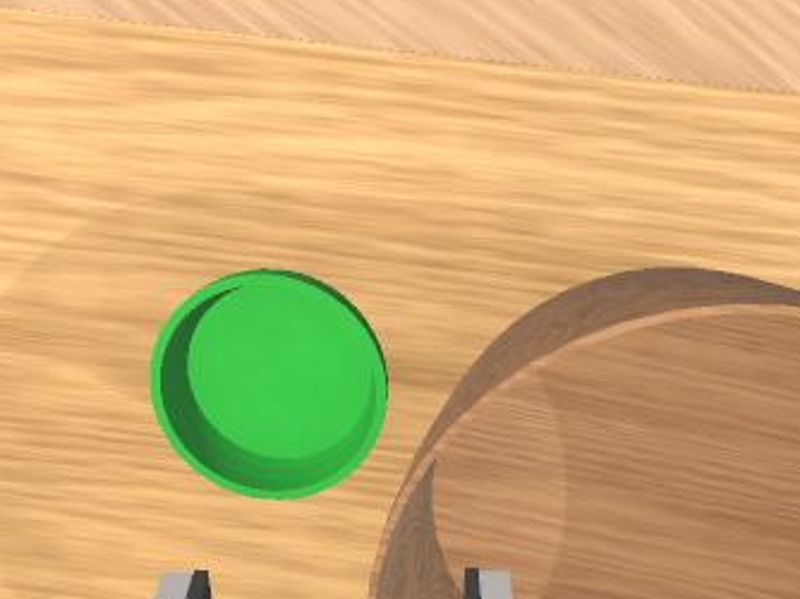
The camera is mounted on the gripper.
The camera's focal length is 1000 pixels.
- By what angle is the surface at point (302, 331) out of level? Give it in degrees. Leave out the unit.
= 0
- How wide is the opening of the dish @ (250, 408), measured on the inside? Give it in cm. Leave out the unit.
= 5.6
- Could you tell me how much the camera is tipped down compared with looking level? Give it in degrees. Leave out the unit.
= 75
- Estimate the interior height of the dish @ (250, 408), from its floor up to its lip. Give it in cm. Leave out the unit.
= 1.5
